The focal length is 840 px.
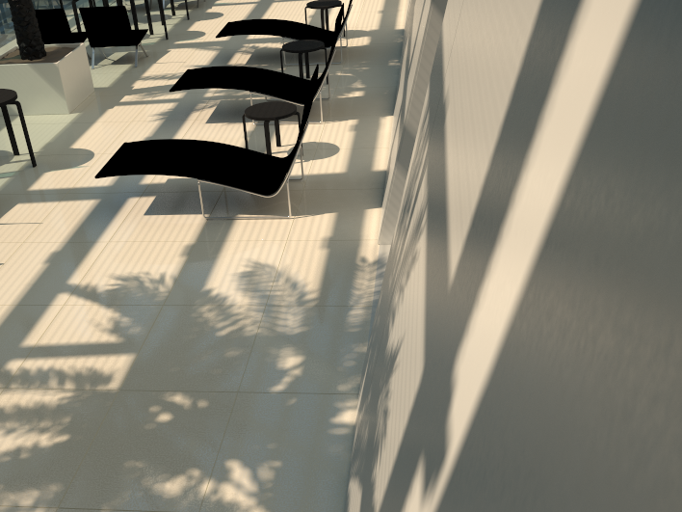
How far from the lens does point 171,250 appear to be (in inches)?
293

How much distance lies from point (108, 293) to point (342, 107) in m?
4.90

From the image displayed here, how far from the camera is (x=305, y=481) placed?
467cm

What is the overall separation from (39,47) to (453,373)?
35.5ft

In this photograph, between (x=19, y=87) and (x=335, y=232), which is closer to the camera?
(x=335, y=232)

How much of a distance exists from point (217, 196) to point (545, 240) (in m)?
7.45

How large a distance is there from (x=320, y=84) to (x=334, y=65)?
2611 millimetres

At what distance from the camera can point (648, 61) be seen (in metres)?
0.92

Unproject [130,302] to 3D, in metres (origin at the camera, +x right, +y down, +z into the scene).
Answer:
(-1.67, 0.37, 6.64)

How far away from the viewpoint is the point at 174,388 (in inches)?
219

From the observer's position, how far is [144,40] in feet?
47.8

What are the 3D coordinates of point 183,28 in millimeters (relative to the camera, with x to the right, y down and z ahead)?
(-2753, -3910, 15245)

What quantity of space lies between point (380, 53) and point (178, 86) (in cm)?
373

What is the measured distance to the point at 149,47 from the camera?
14142 millimetres

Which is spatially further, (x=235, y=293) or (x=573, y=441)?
(x=235, y=293)

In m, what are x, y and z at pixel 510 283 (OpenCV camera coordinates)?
(0.27, 0.05, 1.37)

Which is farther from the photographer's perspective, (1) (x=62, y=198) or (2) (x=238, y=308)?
(1) (x=62, y=198)

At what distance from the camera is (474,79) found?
2519mm

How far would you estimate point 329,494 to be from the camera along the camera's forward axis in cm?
457

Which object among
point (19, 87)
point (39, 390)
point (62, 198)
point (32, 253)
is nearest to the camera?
point (39, 390)

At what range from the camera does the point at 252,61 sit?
13.0 meters

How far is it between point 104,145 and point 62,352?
178 inches

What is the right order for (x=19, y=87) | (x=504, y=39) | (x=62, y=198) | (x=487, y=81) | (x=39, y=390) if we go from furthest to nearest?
1. (x=19, y=87)
2. (x=62, y=198)
3. (x=39, y=390)
4. (x=487, y=81)
5. (x=504, y=39)
